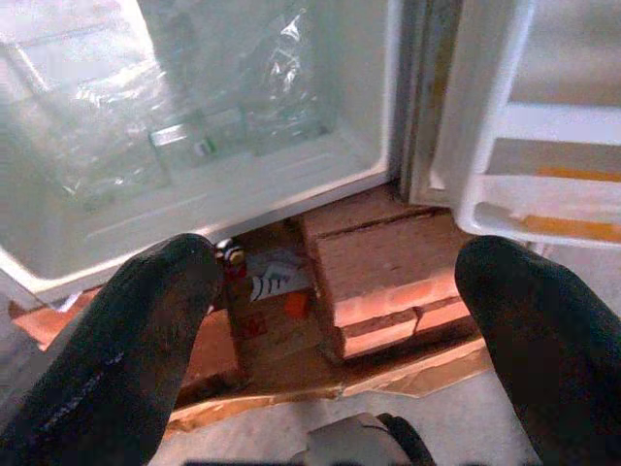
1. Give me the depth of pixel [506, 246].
Roughly 87 mm from the viewpoint.
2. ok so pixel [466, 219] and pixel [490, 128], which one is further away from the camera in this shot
Pixel [466, 219], I'd say.
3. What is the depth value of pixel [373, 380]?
About 476 mm from the camera.
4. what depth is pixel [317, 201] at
It's about 452 mm away.
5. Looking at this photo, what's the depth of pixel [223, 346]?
Somewhere near 518 mm.
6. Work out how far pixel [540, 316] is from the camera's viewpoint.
Looks like 70 mm.
